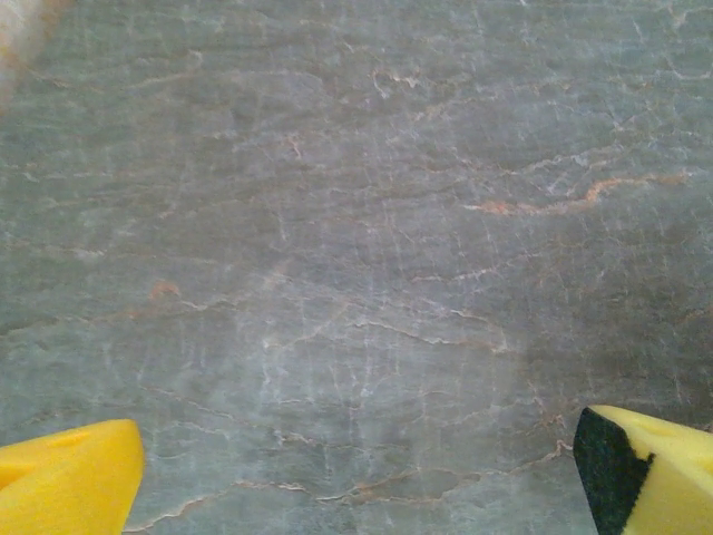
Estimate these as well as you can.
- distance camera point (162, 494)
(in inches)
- 10.0 in
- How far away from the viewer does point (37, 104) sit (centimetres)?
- 33.6 cm
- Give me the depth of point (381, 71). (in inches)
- 14.0 in
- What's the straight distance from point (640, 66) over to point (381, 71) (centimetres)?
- 21.8 cm
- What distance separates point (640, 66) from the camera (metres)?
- 0.364 m
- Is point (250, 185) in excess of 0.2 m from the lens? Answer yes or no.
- yes
